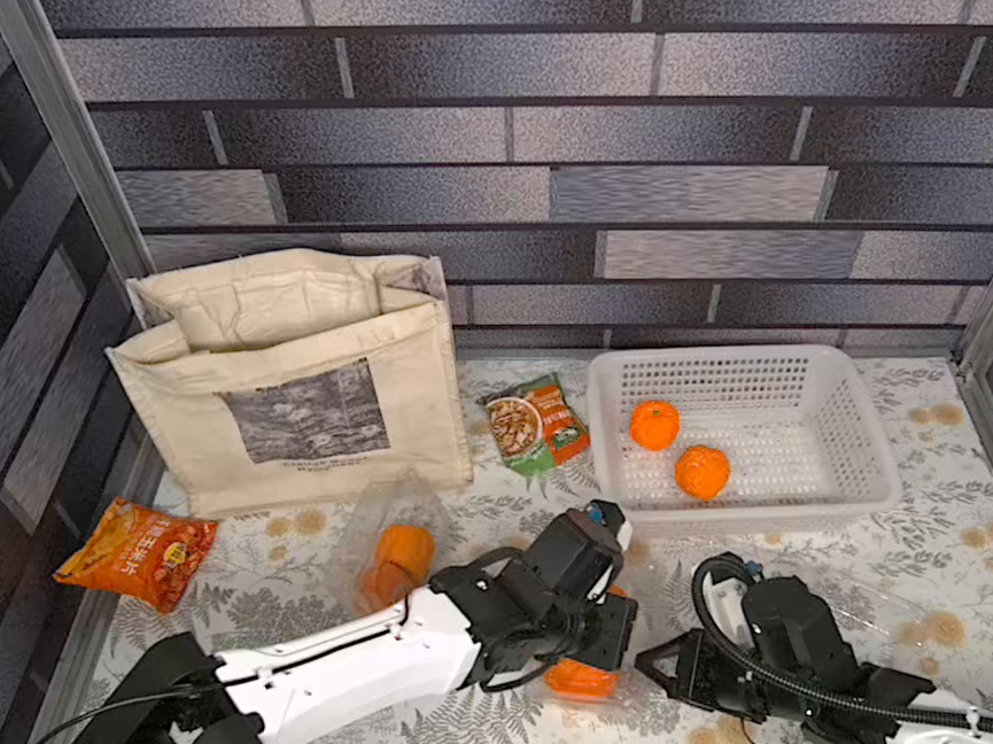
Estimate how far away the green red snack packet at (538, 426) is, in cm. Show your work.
Physical size ≈ 12.7 cm
Endpoints: (518, 387), (557, 466)
Size in pixels = √((557 - 518)² + (466 - 387)²) = 88 px
Focal length ≈ 830 px
Depth = focal length × physical size / size in pixels = 830 × 12.7 / 88 = 119.8 cm
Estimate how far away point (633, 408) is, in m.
1.126
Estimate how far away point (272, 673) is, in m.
0.479
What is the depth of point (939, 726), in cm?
58.4
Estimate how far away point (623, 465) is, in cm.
111.2
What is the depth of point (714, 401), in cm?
114.6
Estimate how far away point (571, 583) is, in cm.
66.7
